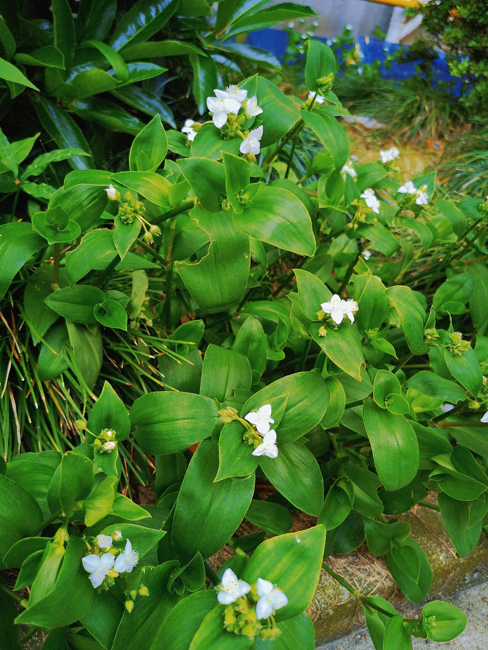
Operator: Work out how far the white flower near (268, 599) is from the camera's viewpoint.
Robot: 32.8 cm
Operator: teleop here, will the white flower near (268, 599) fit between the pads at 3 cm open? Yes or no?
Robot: yes
